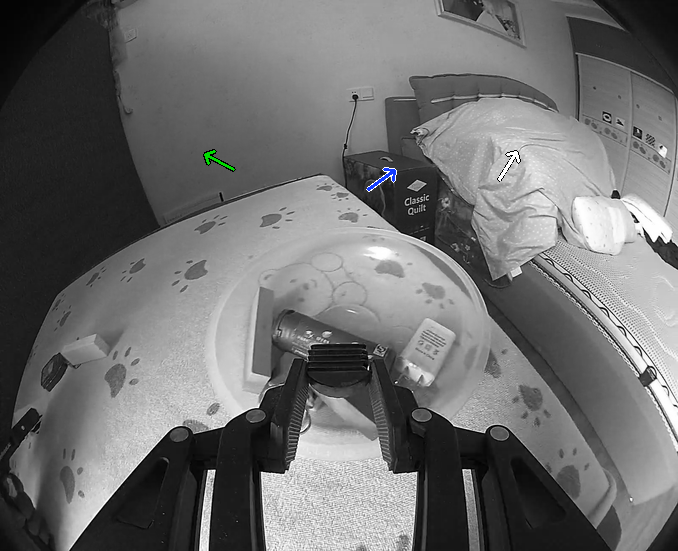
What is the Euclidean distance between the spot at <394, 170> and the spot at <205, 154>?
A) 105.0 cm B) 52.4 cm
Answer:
A
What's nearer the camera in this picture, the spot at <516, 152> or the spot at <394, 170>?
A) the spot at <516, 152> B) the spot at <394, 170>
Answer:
A
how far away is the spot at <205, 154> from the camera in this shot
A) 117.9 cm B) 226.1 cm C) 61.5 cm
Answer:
A
